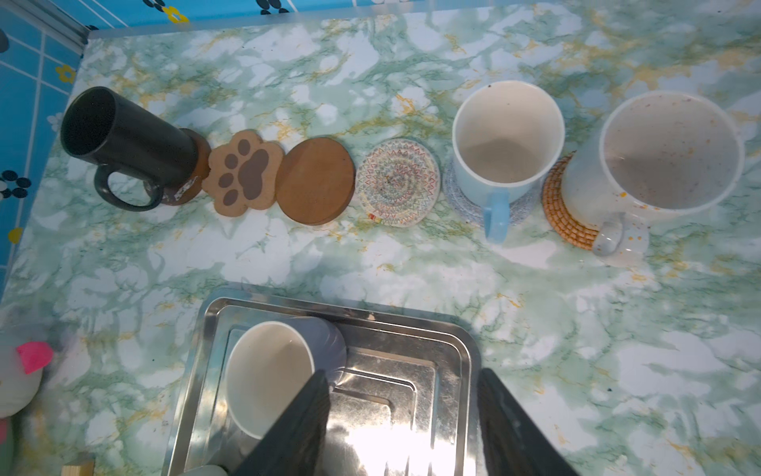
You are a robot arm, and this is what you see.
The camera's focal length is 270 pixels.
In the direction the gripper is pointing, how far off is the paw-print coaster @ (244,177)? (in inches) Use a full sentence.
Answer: Only counting the approach direction, the paw-print coaster @ (244,177) is forward of the fingertip plane by 11.8 in.
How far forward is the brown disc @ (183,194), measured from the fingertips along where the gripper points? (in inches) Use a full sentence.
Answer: Looking down the gripper's axis, the fingertips are behind the brown disc @ (183,194) by 11.7 in.
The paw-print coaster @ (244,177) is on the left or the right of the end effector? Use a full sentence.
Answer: From the hand's current position, the paw-print coaster @ (244,177) is to the left.
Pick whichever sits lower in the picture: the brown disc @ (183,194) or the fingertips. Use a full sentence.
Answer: In the picture, the fingertips appear lower than the brown disc @ (183,194).
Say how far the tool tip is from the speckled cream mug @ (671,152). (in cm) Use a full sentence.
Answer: The distance separating the speckled cream mug @ (671,152) from the fingertips is 30.4 cm.
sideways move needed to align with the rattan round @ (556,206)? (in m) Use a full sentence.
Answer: To line the gripper up with the rattan round @ (556,206), it needs to move 0.174 m right.
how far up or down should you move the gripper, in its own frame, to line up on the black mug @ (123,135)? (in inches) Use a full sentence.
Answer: The TCP, moving up or down in gripper coordinates to center on the black mug @ (123,135), needs to go 1.8 in up.
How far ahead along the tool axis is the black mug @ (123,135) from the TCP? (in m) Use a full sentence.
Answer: In the gripper's forward direction, the gap from the tips to the black mug @ (123,135) measures 0.248 m.
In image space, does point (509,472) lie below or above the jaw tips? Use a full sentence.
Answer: In the frame, point (509,472) is below the jaw tips.
